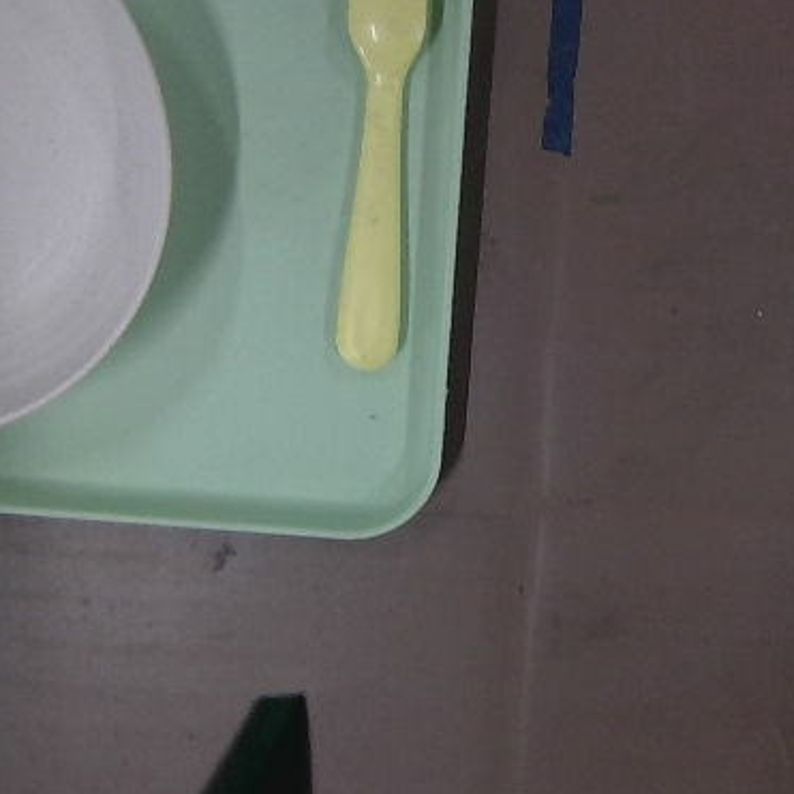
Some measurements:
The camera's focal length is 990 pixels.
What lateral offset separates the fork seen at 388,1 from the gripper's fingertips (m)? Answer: My estimate is 0.063 metres to the left.
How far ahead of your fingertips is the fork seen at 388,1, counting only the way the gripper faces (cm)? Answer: It's 19.7 centimetres.
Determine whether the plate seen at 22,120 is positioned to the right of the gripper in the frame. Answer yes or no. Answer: no
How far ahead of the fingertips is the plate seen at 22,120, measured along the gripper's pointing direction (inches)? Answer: Roughly 8.2 inches ahead of the tips.
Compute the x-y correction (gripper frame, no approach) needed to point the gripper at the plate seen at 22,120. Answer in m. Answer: Move the gripper 0.197 metres to the left and 0.122 metres up.
